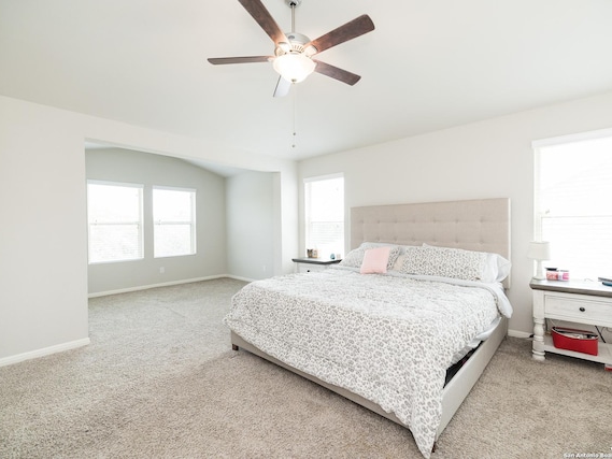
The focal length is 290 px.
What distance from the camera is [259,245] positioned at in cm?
627

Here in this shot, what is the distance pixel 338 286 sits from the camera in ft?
8.71

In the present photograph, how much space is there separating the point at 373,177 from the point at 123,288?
500 centimetres

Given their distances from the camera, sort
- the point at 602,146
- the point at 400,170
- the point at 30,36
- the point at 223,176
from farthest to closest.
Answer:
the point at 223,176
the point at 400,170
the point at 602,146
the point at 30,36

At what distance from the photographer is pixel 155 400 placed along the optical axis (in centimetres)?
209

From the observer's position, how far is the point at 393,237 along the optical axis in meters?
3.98

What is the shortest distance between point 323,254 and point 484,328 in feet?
10.0

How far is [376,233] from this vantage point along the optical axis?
4.16 metres

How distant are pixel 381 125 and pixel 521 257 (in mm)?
2155

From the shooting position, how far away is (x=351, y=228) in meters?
4.50

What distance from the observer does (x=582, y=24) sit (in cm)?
176

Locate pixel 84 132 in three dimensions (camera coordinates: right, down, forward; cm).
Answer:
(-238, -104, 318)

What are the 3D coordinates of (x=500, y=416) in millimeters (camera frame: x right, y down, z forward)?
(1241, 1190, 1820)

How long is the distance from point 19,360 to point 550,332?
5.15 metres

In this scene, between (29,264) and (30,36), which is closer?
(30,36)

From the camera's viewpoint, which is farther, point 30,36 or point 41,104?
point 41,104

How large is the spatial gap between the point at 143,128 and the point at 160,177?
2658 millimetres

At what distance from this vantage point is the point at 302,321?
2192 millimetres

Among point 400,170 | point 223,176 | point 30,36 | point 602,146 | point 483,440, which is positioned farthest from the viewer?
point 223,176

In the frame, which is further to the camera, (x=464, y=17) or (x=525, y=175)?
(x=525, y=175)

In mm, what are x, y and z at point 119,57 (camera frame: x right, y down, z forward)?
(-1368, -1269, 2174)

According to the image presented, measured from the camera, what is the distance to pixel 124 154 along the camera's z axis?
554cm

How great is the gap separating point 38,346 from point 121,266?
9.25 ft
